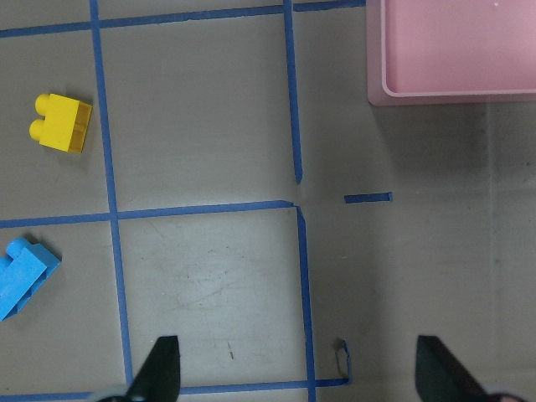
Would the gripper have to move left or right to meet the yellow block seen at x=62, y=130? Left.
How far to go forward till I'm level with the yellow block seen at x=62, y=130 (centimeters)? 31 centimeters.
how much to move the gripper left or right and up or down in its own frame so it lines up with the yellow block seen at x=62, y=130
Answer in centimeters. 26 centimeters left and 11 centimeters up.
